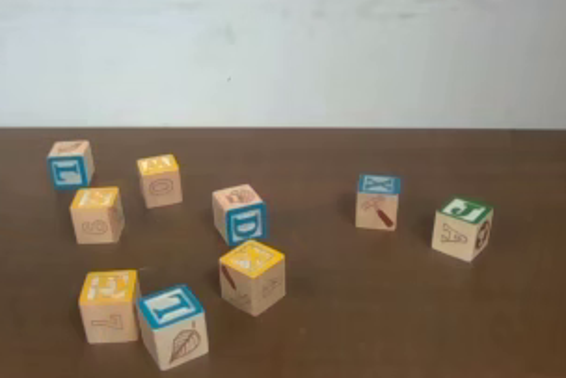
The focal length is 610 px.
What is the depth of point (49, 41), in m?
0.603
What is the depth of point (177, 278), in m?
0.411
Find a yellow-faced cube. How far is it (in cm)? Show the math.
Position in the image: (250, 265)
Edge pixels: (253, 241), (253, 313)
Apparent span = 313 - 241 = 72 px
Real span: about 4.5 cm
Depth = focal length * real span / apparent span = 610 * 4.5 / 72 = 38.1 cm
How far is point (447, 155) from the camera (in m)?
0.569
